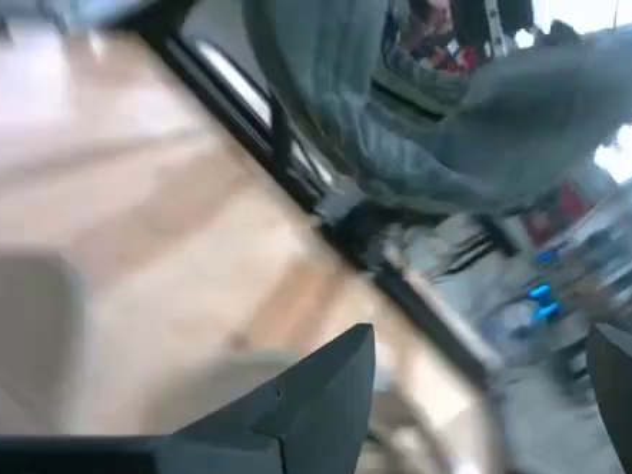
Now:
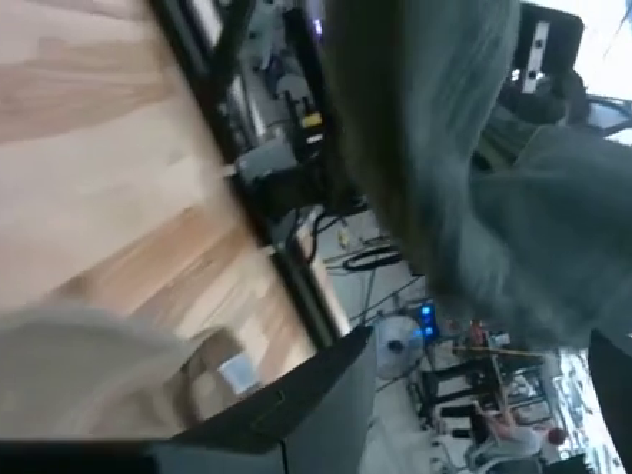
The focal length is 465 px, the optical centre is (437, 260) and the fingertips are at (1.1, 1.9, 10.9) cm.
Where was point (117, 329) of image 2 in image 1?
[281, 360]
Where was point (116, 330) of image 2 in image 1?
[281, 361]
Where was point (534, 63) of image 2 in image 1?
[495, 31]
